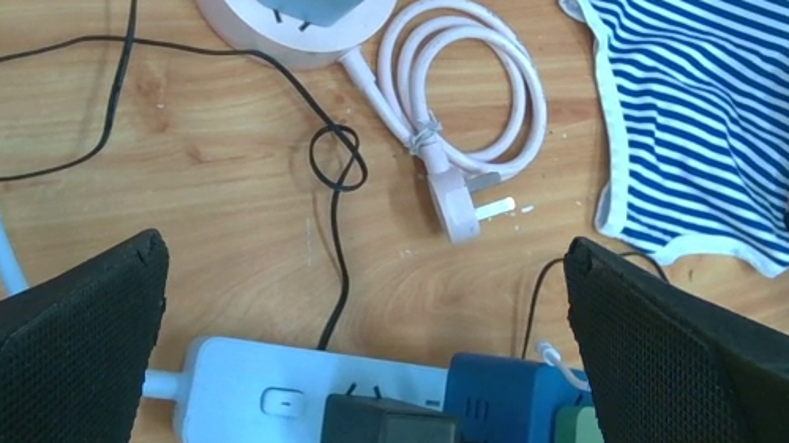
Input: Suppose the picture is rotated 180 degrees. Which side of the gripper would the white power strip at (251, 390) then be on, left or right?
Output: Right
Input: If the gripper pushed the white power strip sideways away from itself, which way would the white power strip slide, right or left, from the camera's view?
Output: Left
